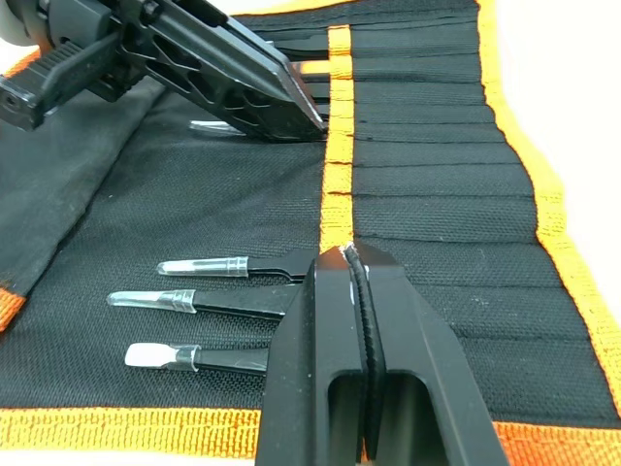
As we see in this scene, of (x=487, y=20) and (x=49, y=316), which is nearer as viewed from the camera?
(x=49, y=316)

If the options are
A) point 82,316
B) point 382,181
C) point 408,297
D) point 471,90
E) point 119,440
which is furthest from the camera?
point 471,90

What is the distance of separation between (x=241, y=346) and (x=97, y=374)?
4.2 cm

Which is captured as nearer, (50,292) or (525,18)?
(50,292)

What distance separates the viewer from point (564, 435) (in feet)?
0.28

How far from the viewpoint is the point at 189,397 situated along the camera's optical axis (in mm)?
103

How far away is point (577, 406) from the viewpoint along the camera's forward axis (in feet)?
0.29

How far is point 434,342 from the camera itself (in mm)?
63

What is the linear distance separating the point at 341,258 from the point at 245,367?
44 mm

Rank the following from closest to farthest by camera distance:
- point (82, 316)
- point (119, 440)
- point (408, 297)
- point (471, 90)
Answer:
point (408, 297) → point (119, 440) → point (82, 316) → point (471, 90)

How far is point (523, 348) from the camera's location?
10.0 centimetres

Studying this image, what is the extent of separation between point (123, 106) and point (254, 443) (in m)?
0.15

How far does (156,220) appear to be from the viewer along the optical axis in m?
0.14

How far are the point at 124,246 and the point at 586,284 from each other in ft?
0.49

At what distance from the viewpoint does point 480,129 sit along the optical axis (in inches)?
6.04

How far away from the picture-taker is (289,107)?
147 millimetres

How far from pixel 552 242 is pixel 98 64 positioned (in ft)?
0.55

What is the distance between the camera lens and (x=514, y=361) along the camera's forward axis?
98mm

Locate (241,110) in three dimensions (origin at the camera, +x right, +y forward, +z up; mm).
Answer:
(-27, 151, 47)

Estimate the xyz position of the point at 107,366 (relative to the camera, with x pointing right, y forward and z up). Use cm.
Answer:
(-5.9, 11.0, -4.0)

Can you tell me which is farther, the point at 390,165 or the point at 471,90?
the point at 471,90

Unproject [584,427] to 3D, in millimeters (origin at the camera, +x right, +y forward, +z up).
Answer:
(64, 87, -46)

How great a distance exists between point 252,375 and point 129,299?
4.8 centimetres
